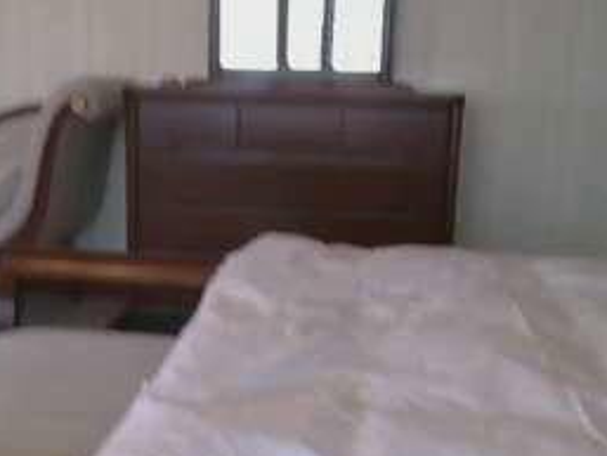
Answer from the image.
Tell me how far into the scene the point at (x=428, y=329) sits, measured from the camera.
48.5 in
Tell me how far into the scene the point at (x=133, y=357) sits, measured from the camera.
64.2 in
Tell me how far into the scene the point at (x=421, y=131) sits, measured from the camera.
129.0 in
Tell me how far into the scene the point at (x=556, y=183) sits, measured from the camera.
149.1 in
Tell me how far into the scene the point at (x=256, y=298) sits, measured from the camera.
53.1 in
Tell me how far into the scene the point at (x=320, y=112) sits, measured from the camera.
129.2 in
